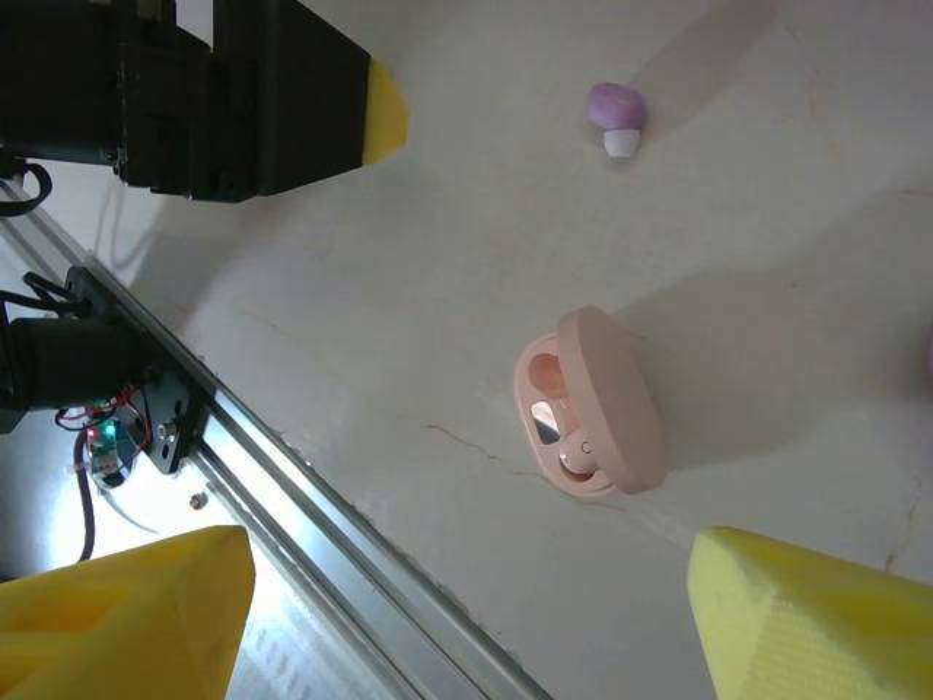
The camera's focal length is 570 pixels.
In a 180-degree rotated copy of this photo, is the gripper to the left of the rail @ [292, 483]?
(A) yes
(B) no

A

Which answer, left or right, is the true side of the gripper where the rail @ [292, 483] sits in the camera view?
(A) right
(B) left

B

